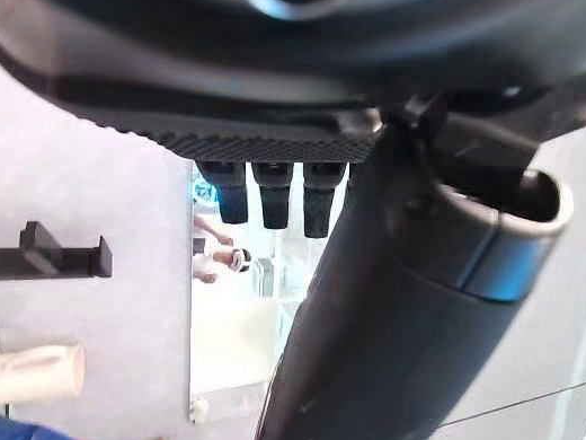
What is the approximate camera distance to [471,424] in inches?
36.77

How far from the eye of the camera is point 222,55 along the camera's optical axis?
0.152 ft

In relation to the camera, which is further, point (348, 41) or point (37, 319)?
point (37, 319)

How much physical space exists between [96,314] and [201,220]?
243 millimetres

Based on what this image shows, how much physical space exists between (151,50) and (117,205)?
1.974 ft

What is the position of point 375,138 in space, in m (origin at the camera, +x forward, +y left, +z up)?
(0.063, -0.015, 0.015)

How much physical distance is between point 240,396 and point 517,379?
82.3cm

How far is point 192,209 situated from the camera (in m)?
0.624

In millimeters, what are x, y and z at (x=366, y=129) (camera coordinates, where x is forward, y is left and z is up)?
(59, -12, 15)

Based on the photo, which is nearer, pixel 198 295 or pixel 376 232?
pixel 376 232

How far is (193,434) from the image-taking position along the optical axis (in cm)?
71.0

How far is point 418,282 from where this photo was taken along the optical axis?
0.199ft

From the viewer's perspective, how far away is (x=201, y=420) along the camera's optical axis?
0.711 metres

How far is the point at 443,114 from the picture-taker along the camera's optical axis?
0.172ft

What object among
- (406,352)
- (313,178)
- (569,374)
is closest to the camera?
(406,352)

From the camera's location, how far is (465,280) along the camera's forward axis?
0.058 metres

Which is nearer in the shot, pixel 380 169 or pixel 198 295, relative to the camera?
pixel 380 169

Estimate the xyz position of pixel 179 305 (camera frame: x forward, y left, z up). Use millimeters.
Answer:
(650, 217, -166)

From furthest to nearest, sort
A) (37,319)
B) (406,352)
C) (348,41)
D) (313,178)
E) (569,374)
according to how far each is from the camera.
(569,374) > (37,319) > (313,178) > (406,352) > (348,41)

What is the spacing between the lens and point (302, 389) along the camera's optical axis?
83mm

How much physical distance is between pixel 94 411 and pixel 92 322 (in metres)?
0.183

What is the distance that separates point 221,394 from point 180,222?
388mm

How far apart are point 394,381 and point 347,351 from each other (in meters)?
0.012
